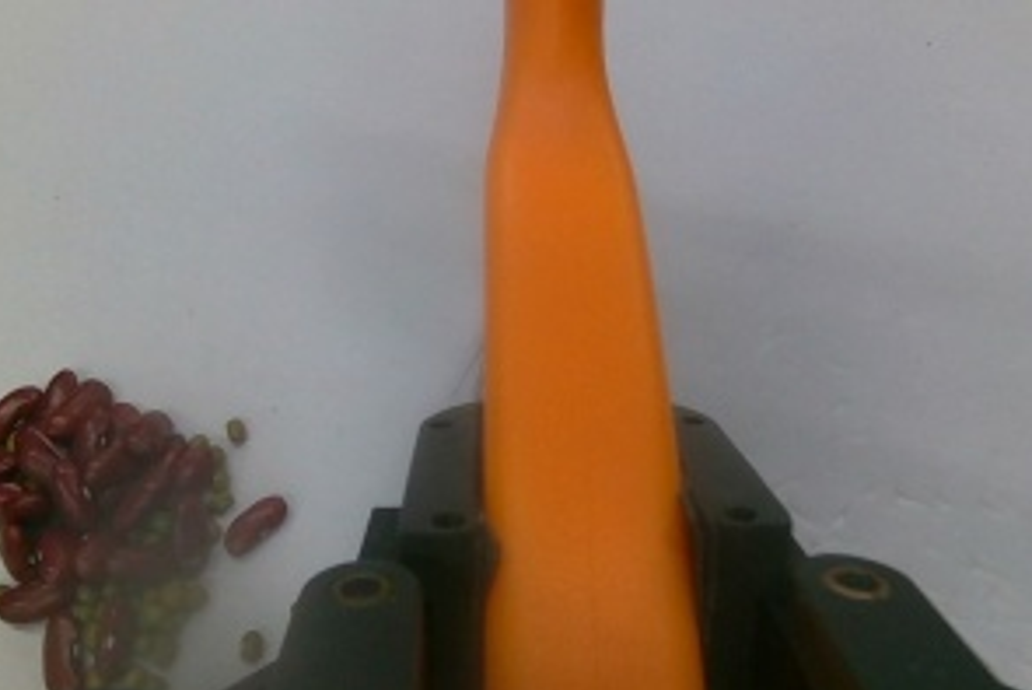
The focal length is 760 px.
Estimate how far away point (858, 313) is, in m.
0.17
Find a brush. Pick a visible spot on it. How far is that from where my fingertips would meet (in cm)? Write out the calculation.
Where the fingertips would meet: pixel (552, 463), depth ≈ 11.2 cm
Brush: pixel (575, 264), depth ≈ 9.7 cm
Forward = object depth − fingertip depth = 9.7 − 11.2 = -1.5 cm
Right of the fingertips ≈ 0.2 cm
Down from the fingertips ≈ -2.6 cm
Distance = √(forward² + right² + down²) = √((-1.5)² + 0.2² + (-2.6)²) = 3.0 cm
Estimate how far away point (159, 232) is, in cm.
19.2
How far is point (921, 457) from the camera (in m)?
0.16
